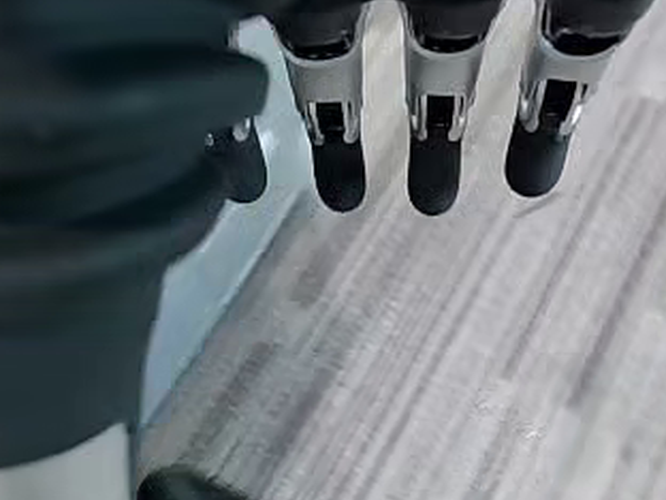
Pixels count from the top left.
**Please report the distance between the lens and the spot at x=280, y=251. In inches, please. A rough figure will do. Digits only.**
27

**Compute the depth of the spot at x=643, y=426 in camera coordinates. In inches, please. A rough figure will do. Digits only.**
24

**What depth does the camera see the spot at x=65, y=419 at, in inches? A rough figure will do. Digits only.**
4

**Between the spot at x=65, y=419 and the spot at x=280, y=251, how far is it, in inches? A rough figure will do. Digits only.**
23

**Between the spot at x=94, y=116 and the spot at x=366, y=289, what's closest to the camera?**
spot at x=94, y=116

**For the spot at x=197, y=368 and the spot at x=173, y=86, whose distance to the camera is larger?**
spot at x=197, y=368

